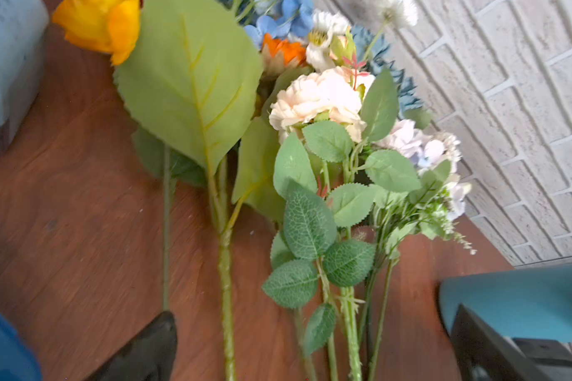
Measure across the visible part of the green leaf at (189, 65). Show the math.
Actual size ~ 10.0 cm
Opposite edges: (144, 127), (229, 11)
Size in the image = sqrt((229 - 144)**2 + (127 - 11)**2) = 144 px
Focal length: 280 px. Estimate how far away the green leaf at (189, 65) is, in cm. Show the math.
Depth = focal length * actual size / size in the image = 280 * 10.0 / 144 = 19.4 cm
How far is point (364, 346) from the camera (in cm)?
30.3
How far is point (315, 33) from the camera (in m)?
0.294
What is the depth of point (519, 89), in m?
0.489
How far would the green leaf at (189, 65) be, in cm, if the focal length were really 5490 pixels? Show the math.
Depth = focal length * actual size / size in the image = 5490 * 10.0 / 144 = 381.2 cm
